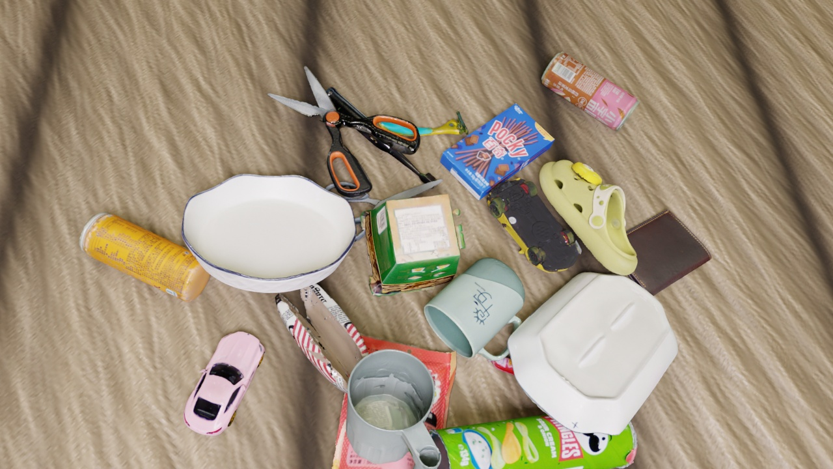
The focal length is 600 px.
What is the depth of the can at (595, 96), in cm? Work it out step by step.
Opposite edges: (548, 64), (629, 115)
Actual size ≈ 15.0 cm
Size in pixels = √((629 - 548)² + (115 - 64)²) = 96 px
Distance from the camera = focal length · actual size / size in pixels = 600 · 15.0 / 96 = 93.8 cm
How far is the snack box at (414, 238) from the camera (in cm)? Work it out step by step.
Opposite edges: (366, 243), (464, 243)
Actual size ≈ 12.2 cm
Size in pixels = 464 - 366 = 98 px
Distance from the camera = focal length · actual size / size in pixels = 600 · 12.2 / 98 = 74.7 cm
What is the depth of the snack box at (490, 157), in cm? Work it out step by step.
Opposite edges: (457, 179), (536, 122)
Actual size ≈ 14.4 cm
Size in pixels = √((536 - 457)² + (179 - 122)²) = 97 px
Distance from the camera = focal length · actual size / size in pixels = 600 · 14.4 / 97 = 89.1 cm
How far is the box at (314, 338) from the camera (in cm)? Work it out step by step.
Opposite edges: (275, 297), (345, 391)
Actual size ≈ 13.4 cm
Size in pixels = √((345 - 275)² + (391 - 297)²) = 117 px
Distance from the camera = focal length · actual size / size in pixels = 600 · 13.4 / 117 = 68.7 cm
